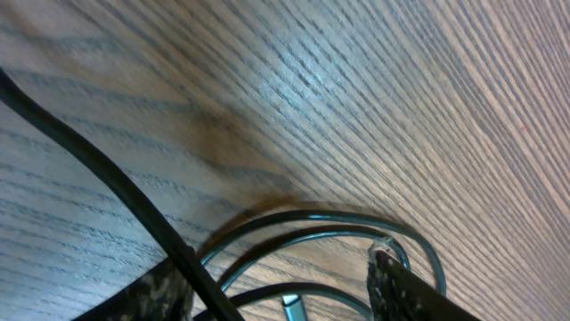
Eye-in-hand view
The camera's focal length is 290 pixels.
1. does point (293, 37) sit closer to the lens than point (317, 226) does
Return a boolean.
true
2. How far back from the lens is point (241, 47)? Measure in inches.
approx. 4.2 inches
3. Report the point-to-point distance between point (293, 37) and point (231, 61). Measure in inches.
approx. 1.0 inches
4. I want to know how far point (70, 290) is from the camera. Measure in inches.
approx. 4.8 inches
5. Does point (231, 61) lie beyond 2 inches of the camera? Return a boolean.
true
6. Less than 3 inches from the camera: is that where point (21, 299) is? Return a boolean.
false
